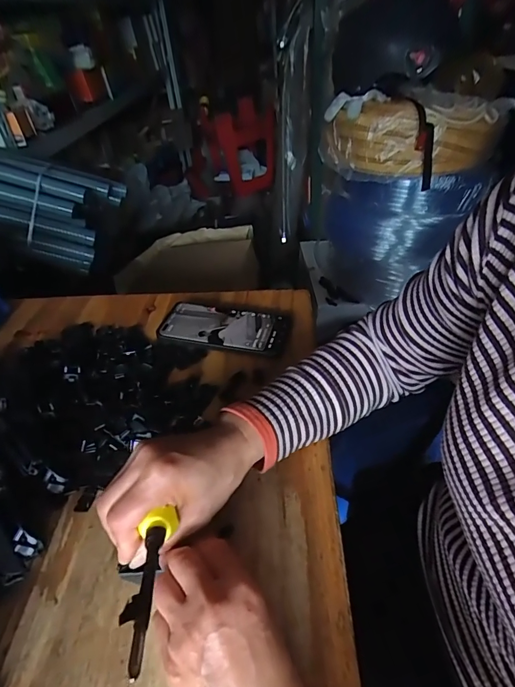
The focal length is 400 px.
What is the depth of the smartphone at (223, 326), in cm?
51.2
